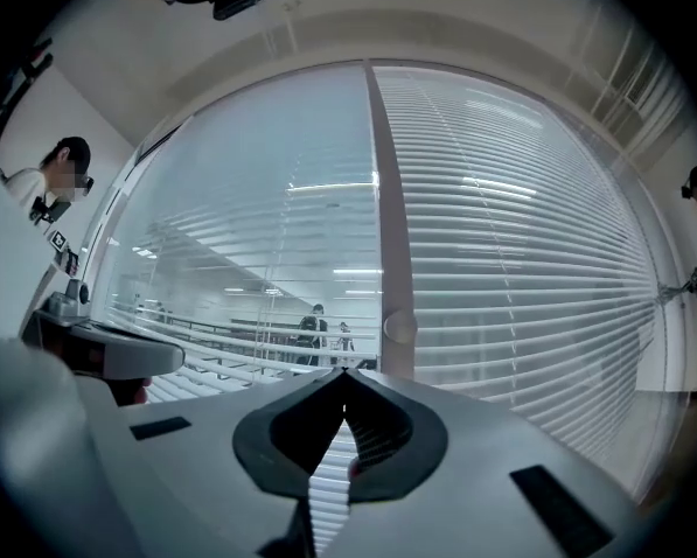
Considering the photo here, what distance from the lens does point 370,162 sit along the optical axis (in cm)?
26.7

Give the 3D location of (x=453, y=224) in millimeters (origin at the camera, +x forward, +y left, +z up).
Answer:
(207, -137, 71)

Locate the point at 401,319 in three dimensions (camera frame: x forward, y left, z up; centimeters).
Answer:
(17.8, -5.5, -4.2)

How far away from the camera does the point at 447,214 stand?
0.213m

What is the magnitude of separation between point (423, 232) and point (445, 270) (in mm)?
53

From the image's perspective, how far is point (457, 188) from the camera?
8.83 inches

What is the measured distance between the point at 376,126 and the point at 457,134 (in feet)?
0.540

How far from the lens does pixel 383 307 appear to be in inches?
7.34

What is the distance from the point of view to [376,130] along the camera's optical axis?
0.921 feet

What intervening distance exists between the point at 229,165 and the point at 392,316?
0.497 metres

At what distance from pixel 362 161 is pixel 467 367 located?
0.335 meters

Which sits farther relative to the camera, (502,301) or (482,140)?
(482,140)

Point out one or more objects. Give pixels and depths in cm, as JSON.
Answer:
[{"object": "knob", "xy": [399, 326], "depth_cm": 17.6}]

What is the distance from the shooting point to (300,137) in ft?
1.076

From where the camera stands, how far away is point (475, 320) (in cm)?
17.2

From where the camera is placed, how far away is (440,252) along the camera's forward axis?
0.197 metres

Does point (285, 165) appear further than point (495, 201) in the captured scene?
Yes

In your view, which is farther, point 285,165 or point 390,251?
point 285,165
